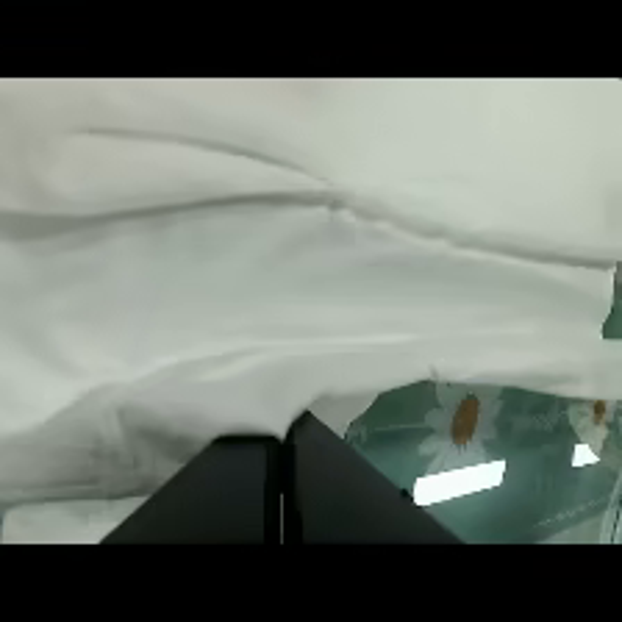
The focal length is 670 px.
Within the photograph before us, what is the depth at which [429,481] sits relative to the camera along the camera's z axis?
462mm

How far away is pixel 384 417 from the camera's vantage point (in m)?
0.409

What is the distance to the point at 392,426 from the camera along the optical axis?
0.417 m

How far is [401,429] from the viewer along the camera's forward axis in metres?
0.424

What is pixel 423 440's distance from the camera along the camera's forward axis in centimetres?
44.7

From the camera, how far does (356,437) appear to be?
1.283 ft
